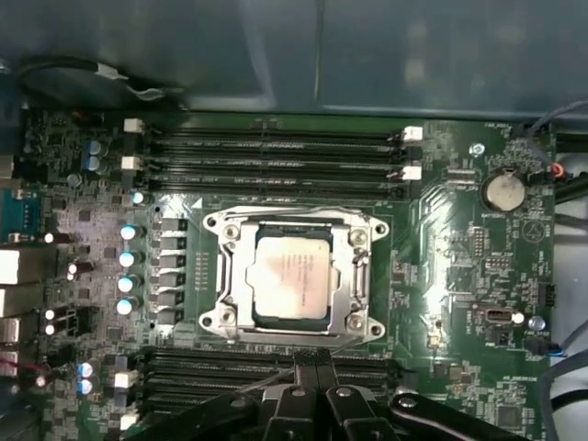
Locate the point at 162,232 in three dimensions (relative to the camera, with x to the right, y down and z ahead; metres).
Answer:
(-0.073, 0.005, 0.205)

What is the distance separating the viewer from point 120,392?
18.8 centimetres

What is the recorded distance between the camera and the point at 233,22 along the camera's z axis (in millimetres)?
124

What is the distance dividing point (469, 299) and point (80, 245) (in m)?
0.22

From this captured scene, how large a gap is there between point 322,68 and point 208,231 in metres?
0.11

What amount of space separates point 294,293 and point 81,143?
0.15 meters

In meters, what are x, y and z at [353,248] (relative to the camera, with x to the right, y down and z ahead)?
(0.033, 0.013, 0.197)

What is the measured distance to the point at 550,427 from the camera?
19.0cm

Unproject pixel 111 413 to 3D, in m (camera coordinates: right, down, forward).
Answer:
(-0.103, 0.108, 0.206)

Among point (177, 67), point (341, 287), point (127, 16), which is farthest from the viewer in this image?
point (341, 287)

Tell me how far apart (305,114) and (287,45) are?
0.236 ft

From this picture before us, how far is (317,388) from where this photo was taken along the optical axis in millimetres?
122

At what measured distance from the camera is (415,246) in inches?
7.93

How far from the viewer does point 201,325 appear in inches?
8.01

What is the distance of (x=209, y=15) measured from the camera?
121 millimetres

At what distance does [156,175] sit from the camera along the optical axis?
205mm

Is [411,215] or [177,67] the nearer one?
[177,67]

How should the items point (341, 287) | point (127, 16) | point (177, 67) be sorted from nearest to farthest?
point (127, 16)
point (177, 67)
point (341, 287)

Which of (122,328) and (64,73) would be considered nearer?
(64,73)

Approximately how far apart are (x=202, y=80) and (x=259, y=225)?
0.08m

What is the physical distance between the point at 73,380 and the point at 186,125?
160mm

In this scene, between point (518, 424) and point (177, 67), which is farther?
point (518, 424)

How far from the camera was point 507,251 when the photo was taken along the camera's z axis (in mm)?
200
